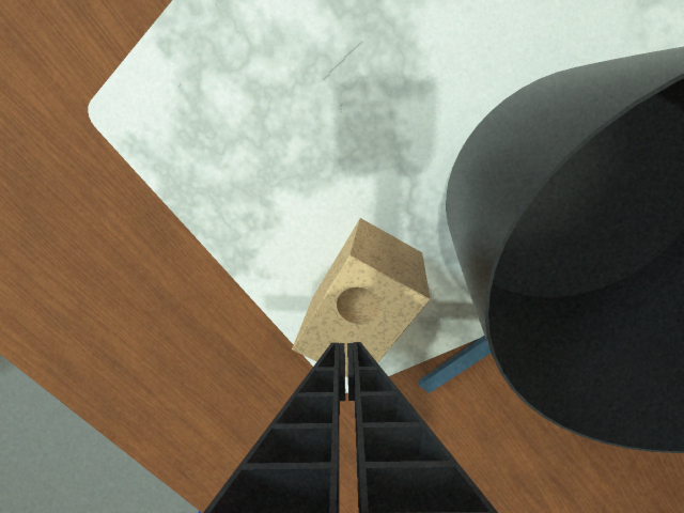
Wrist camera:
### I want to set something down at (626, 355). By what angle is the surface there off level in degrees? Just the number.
89

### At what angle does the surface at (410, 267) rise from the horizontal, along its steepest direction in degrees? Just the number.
90

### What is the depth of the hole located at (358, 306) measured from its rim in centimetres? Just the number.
0.7

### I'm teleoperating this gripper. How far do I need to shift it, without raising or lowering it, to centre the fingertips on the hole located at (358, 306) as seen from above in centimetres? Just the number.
0.5

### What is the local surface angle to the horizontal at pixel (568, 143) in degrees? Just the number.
90

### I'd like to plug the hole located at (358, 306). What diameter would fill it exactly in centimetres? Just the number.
2.2

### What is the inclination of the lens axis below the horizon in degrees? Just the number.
63

